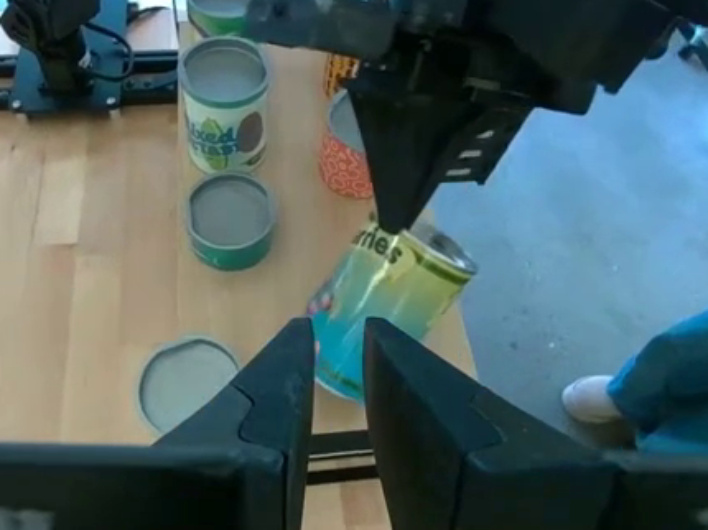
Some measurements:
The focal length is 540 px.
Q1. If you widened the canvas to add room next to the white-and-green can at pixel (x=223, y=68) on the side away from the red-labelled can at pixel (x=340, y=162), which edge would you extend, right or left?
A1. left

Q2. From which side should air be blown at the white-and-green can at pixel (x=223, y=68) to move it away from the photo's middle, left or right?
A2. right

